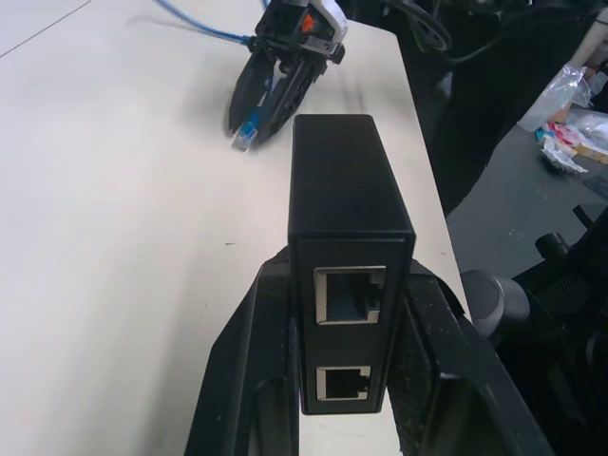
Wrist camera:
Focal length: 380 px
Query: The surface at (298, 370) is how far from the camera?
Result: 2.8 in
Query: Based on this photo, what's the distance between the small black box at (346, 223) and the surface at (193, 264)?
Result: 6.7 in
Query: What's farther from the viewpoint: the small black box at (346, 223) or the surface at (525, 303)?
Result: The surface at (525, 303)
